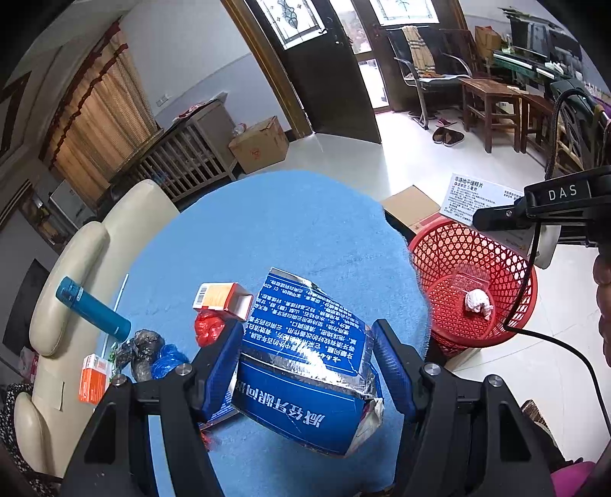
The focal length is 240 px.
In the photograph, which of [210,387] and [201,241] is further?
[201,241]

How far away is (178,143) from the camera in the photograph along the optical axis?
170.1cm

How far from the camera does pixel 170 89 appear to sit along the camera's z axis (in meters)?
1.763

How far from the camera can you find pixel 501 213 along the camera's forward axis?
0.133 metres

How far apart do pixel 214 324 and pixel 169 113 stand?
2.911 metres

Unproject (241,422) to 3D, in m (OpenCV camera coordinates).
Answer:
(-0.081, 0.202, 0.240)

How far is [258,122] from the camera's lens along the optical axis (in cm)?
217.4

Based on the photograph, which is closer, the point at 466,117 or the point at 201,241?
the point at 201,241

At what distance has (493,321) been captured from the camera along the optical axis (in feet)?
1.074

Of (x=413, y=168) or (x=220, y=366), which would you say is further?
(x=413, y=168)

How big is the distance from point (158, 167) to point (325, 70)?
182.3 centimetres

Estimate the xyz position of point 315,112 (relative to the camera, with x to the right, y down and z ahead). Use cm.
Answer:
(9.7, -152.9, 201.6)

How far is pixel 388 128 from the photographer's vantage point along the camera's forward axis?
1807 millimetres

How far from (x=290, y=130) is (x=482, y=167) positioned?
1.947 m

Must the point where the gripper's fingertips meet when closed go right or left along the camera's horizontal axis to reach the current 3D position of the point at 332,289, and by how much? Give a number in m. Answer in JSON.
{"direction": "right", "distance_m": 0.037}

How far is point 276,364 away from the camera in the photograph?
0.319 feet

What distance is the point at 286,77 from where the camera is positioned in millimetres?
1789

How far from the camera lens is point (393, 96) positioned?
1.864 meters

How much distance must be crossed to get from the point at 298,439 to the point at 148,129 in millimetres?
3307

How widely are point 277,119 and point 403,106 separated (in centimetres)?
137.0

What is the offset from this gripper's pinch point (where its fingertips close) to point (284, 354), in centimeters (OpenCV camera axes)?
(-0.9, 0.6, -3.0)

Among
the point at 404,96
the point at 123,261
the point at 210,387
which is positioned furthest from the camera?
the point at 404,96

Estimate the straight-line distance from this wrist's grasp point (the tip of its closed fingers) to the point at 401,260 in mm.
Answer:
222

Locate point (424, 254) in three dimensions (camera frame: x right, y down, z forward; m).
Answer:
(0.217, -0.016, 0.389)

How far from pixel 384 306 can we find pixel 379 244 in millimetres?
102

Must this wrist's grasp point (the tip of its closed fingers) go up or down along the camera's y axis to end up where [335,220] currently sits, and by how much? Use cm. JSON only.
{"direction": "up", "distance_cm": 10.9}

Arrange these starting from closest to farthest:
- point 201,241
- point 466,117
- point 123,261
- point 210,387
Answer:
1. point 210,387
2. point 201,241
3. point 123,261
4. point 466,117
